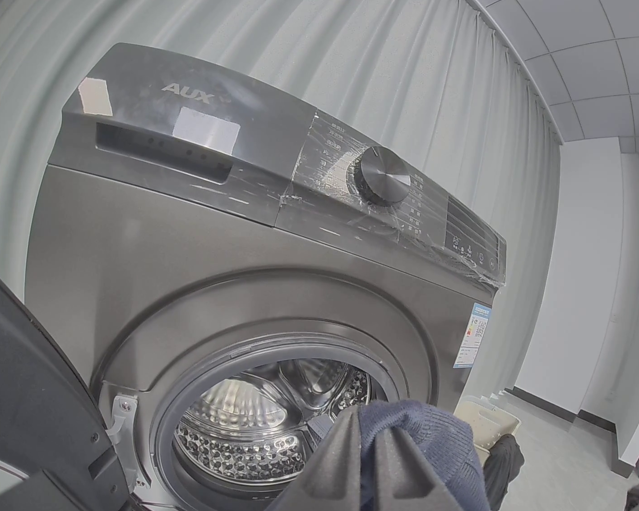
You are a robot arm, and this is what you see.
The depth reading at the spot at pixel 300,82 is twenty-eight inches.
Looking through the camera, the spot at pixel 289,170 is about seven inches away.
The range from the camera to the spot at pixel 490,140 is forty-four inches.
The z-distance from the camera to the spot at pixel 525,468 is twenty-two inches.
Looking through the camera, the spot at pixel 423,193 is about ten inches away.
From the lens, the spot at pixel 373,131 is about thirty-two inches away.
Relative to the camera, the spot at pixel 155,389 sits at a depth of seven inches.
